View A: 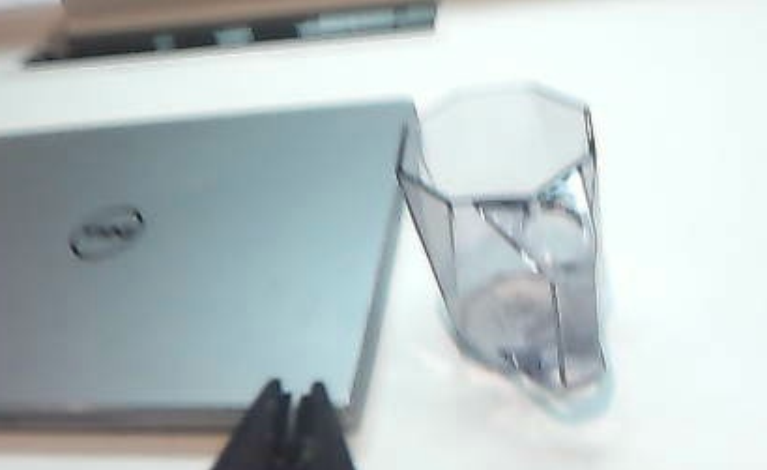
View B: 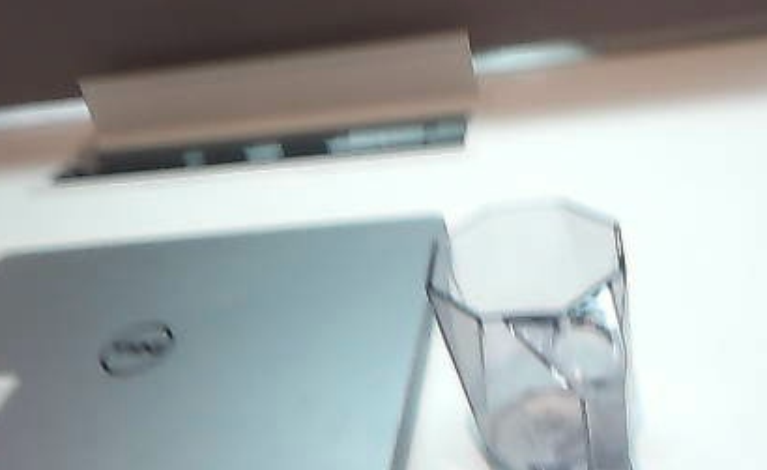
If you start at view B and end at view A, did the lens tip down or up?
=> down
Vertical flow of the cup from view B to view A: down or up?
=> up
